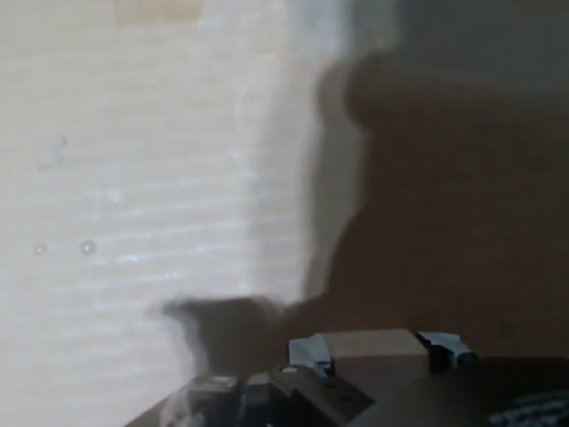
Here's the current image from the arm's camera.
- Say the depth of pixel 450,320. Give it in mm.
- That's 223 millimeters.
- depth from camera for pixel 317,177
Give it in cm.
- The camera is 21.8 centimeters from pixel 317,177.
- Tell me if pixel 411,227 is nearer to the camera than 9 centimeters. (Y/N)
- N
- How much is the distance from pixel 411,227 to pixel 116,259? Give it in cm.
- The distance is about 10.3 centimeters.
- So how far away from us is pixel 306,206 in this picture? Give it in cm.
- 21.8 centimeters from the camera.
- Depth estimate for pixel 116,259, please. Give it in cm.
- Depth: 21.5 centimeters.
